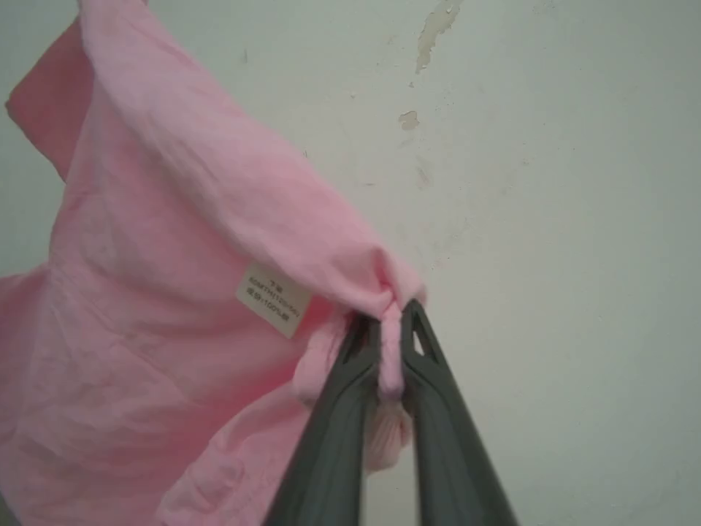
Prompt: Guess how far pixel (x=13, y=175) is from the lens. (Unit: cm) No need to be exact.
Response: 46 centimeters.

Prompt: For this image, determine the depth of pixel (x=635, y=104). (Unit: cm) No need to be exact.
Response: 25 centimeters.

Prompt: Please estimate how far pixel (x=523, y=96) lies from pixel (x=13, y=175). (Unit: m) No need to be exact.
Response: 0.58 meters.

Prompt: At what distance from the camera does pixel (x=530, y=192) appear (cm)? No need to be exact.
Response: 29 centimeters.

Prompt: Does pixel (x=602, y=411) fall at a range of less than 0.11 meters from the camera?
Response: No.

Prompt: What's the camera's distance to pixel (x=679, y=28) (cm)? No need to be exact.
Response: 25 centimeters.

